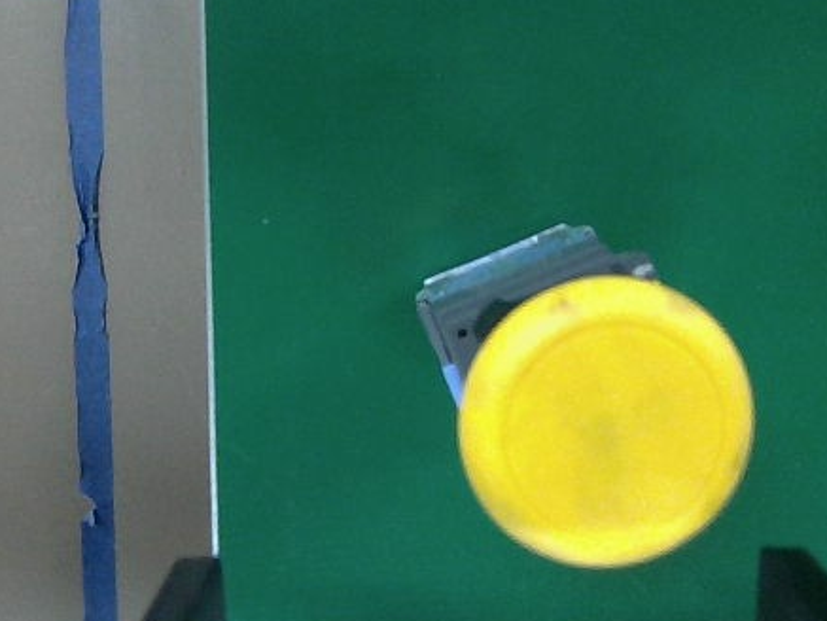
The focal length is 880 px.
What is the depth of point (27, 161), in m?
0.25
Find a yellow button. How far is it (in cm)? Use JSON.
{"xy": [608, 411], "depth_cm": 13.7}
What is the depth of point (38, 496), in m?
0.26
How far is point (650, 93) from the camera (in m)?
0.18
